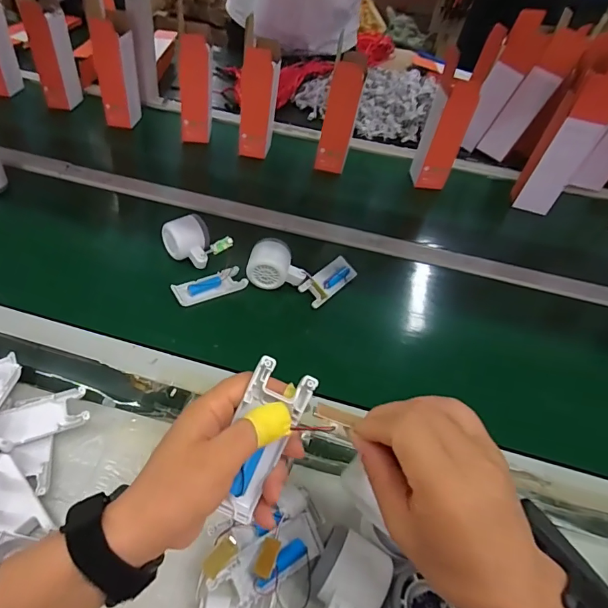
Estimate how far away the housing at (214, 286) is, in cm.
61.9
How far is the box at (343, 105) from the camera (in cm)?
81.3
